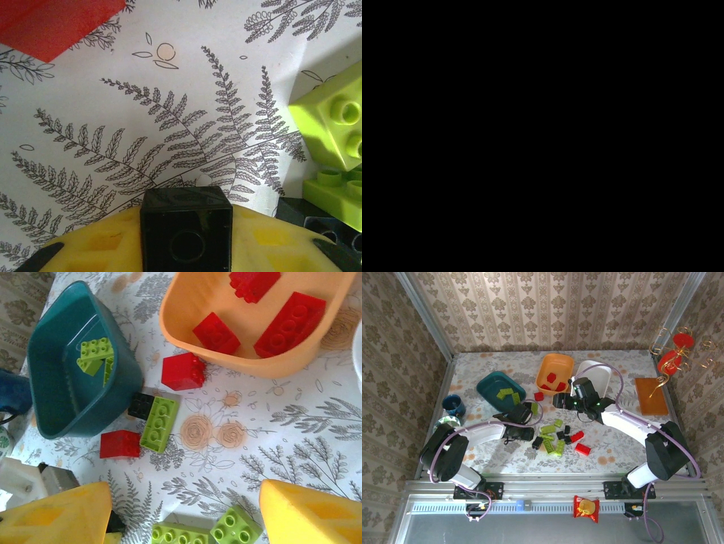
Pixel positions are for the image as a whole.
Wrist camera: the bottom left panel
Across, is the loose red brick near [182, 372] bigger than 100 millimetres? No.
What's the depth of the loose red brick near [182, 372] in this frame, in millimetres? 244 millimetres.
